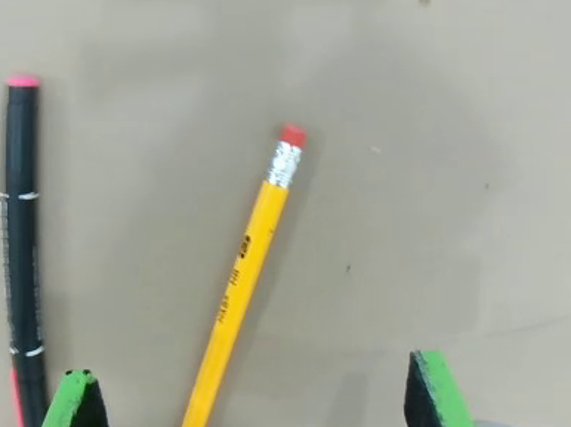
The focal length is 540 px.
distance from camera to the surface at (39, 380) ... 159mm.
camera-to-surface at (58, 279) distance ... 157mm.
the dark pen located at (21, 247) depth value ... 145mm.
